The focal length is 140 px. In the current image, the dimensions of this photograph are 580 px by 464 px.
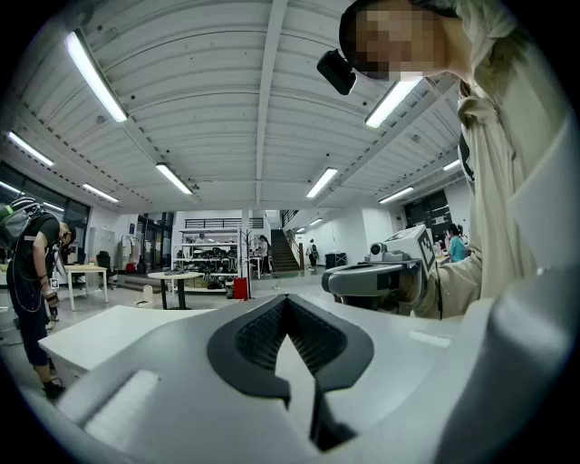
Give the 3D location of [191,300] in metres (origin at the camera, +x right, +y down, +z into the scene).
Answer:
(-2.351, 1.714, 2.711)

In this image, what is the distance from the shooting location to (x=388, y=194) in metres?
3.992

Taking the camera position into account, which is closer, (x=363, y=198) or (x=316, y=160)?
(x=316, y=160)

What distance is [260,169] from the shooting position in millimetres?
2535

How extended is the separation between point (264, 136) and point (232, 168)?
1.254 m

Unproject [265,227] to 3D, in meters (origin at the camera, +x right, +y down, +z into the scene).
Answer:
(-0.891, -0.091, 5.200)

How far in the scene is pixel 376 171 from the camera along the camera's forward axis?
9.843ft

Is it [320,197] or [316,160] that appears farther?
[320,197]

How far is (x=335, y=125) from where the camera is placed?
1751mm

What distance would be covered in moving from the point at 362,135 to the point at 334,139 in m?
0.487

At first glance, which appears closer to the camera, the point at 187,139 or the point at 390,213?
the point at 187,139

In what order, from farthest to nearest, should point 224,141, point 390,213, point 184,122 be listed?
point 390,213 → point 224,141 → point 184,122

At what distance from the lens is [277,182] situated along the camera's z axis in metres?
3.229

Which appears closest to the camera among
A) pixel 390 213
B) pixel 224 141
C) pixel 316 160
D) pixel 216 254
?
pixel 224 141

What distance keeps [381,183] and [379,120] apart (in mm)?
2982

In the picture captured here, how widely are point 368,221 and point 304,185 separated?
2.571m

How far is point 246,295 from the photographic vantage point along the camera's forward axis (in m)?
3.123

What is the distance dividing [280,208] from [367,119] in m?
3.610

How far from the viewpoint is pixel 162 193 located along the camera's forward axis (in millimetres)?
3105

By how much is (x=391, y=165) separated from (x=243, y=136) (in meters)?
3.343

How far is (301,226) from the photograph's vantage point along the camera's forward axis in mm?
5343

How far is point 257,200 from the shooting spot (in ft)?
13.273

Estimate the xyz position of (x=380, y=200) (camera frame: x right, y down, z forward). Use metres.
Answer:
(3.236, -1.043, 4.233)
